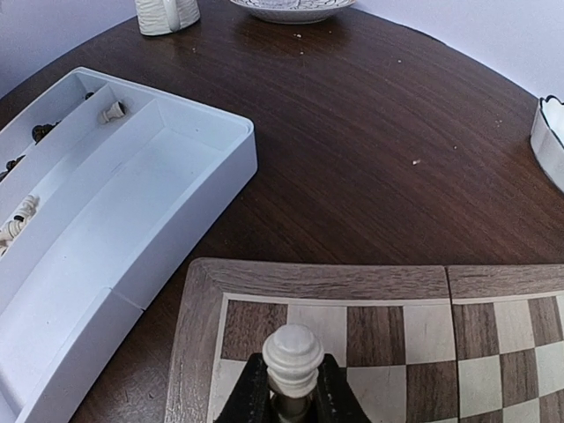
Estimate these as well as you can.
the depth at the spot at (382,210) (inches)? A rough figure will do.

8

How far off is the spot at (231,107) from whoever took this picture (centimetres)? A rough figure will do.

27

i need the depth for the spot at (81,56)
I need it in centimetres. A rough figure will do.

37

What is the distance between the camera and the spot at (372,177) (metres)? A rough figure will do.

0.22

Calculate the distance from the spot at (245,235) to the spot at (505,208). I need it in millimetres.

210

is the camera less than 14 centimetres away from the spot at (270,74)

no

